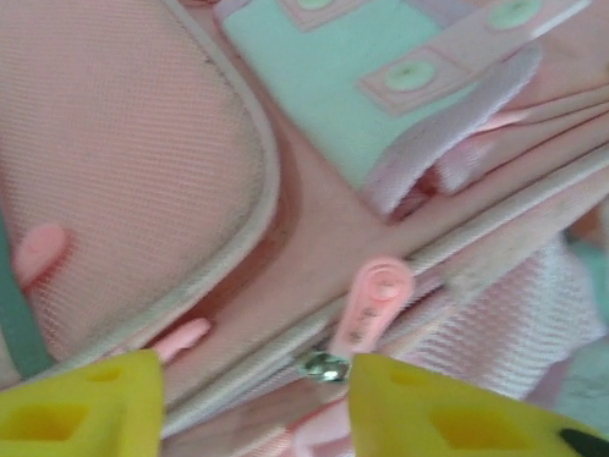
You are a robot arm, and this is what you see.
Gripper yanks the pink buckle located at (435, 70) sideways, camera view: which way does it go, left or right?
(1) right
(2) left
2
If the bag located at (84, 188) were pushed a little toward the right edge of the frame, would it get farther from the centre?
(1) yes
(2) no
2
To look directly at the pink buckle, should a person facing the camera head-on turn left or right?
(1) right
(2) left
2
